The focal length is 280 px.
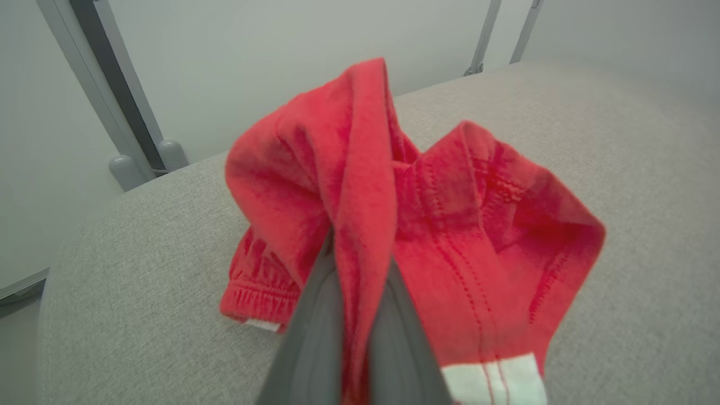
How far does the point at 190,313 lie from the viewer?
16.0 cm

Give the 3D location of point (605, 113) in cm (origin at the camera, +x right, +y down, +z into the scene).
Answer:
(34.8, -12.1, 37.1)

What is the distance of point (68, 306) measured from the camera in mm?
175

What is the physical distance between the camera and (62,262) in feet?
0.680

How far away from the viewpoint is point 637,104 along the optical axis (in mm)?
411

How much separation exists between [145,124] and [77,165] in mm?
122

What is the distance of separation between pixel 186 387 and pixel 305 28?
0.616m

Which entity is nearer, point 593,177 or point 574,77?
point 593,177

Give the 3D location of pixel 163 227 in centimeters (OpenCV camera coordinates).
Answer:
(-15.1, 2.2, 21.0)

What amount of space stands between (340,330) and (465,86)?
468 millimetres

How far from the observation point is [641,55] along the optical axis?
66.4 centimetres

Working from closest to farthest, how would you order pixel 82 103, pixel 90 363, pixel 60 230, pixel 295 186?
pixel 295 186
pixel 90 363
pixel 82 103
pixel 60 230

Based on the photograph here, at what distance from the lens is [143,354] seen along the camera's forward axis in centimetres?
14.5

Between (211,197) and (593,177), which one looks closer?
(211,197)

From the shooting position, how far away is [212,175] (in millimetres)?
261

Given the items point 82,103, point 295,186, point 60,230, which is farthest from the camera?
point 60,230

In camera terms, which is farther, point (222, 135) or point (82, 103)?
point (222, 135)

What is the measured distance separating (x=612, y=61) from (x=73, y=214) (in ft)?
4.267

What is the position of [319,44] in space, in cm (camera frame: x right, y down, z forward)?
(-8.4, -34.2, 59.9)

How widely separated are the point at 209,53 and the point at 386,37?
0.438 metres

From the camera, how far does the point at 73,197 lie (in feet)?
1.471

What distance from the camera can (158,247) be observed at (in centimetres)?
19.6

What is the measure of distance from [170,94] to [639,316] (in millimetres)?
644
